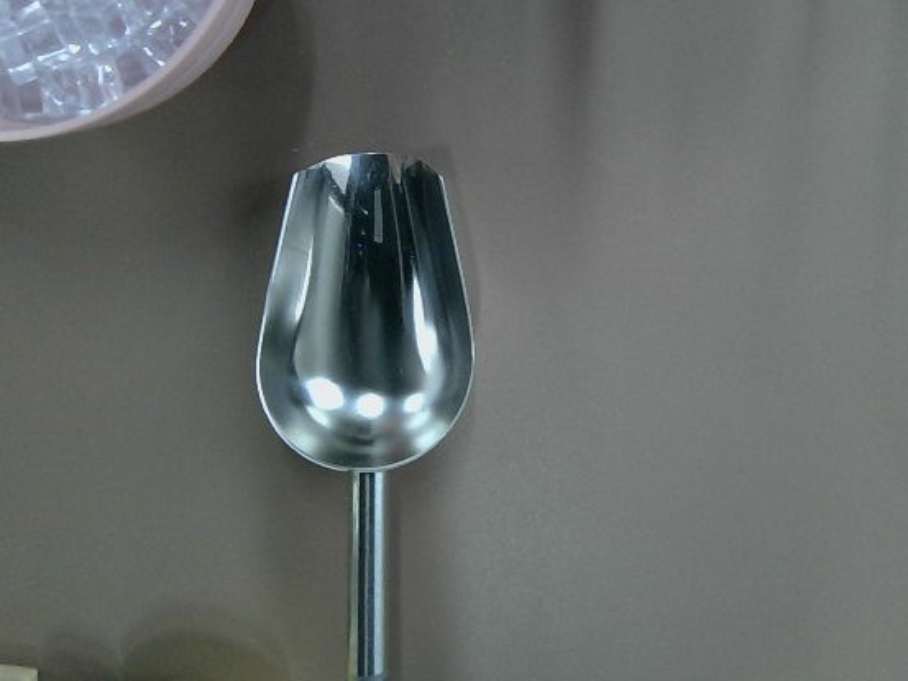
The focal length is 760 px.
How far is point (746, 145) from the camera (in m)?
0.369
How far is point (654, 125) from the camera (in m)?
0.368
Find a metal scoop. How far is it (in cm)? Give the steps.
Position in the image: (366, 348)
Edge pixels: (262, 399), (447, 430)
Apparent size = √((447 − 262)² + (430 − 399)²) = 188 px
True size ≈ 8.3 cm
Depth = focal length × true size ÷ apparent size = 760 × 8.3 ÷ 188 = 33.6 cm
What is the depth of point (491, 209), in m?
0.372
